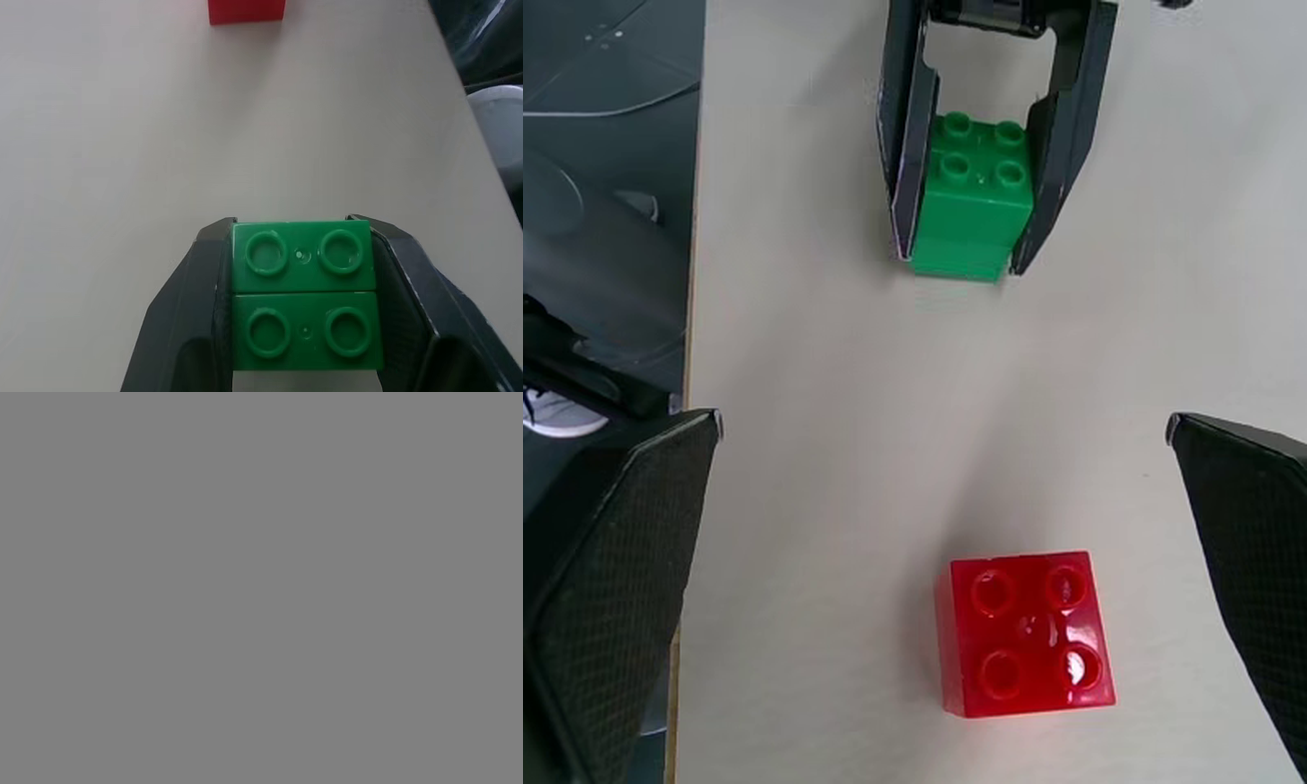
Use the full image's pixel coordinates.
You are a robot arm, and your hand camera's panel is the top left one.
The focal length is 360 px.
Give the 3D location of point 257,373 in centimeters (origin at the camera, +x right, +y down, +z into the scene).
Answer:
(-0.1, 4.5, 8.8)

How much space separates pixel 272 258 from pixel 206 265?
0.015 meters

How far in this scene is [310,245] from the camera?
0.255ft

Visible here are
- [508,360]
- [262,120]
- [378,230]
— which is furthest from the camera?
[262,120]

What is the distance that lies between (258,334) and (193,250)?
0.023 m

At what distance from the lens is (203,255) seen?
0.073 meters

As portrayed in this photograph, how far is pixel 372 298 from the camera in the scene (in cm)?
7.7

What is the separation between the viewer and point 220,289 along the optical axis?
0.067 m

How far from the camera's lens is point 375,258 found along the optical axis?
0.251 ft

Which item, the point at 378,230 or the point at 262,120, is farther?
the point at 262,120

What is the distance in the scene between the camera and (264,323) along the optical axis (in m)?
0.074

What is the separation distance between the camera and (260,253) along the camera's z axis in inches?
3.07

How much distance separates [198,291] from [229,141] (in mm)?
71

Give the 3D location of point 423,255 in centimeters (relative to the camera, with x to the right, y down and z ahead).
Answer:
(3.3, 1.2, 7.2)

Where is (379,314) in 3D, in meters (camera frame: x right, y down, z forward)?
(0.026, 0.026, 0.076)

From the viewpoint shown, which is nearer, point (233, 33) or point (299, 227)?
point (299, 227)

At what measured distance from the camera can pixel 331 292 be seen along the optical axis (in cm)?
7.6

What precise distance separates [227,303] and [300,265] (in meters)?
0.018

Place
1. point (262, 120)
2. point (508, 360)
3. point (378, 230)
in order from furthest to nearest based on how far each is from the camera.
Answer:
point (262, 120) > point (378, 230) > point (508, 360)

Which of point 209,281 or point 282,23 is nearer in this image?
point 209,281

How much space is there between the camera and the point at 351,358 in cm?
7.3
